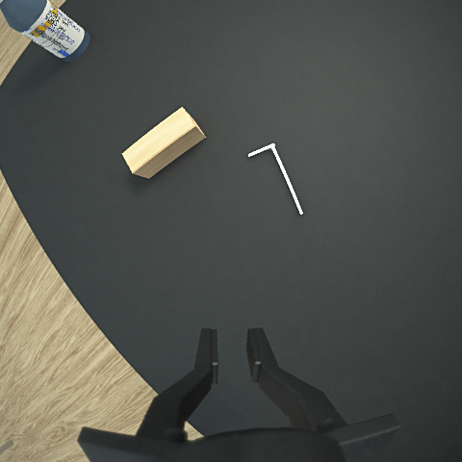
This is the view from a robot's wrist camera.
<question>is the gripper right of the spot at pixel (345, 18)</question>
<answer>No.</answer>
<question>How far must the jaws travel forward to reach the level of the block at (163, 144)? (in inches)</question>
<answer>6.1 inches.</answer>
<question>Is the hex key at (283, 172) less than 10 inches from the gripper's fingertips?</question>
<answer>Yes.</answer>
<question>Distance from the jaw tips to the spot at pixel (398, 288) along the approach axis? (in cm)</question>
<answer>10.4 centimetres.</answer>
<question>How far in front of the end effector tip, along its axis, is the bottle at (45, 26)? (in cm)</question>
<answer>19.3 centimetres.</answer>
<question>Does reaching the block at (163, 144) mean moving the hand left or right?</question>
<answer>Left.</answer>
